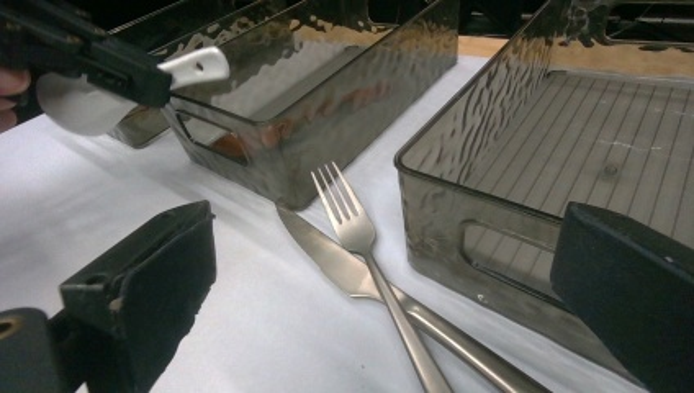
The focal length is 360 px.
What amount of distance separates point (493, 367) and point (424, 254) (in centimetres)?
5.9

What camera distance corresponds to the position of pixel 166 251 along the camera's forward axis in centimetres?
6.9

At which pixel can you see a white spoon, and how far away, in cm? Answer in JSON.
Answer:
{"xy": [90, 102], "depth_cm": 20.8}

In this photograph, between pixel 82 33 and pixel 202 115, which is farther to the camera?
pixel 202 115

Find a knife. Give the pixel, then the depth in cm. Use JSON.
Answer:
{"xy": [342, 266], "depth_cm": 21.2}

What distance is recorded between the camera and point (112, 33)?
0.441 meters

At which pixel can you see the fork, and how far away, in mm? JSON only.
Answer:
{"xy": [360, 246], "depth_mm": 217}

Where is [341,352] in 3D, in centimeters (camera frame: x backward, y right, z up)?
(-17.8, -0.2, -7.8)

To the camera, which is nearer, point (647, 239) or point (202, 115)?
point (647, 239)

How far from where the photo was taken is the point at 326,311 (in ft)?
0.643

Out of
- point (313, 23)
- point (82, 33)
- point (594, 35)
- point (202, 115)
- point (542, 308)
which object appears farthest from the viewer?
point (313, 23)

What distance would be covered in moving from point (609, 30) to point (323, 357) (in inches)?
13.00

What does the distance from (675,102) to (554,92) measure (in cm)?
8.0

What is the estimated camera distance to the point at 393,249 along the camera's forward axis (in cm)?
21.7

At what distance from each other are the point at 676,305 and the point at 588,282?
1.6 centimetres

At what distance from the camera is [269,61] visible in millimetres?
370

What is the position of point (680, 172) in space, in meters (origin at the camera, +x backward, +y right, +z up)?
(-0.218, 0.206, 0.015)

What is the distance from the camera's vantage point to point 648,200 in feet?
0.681

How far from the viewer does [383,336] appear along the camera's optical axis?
0.591ft

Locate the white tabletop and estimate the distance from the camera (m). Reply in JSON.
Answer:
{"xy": [244, 326], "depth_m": 0.198}

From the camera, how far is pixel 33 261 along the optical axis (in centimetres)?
27.0
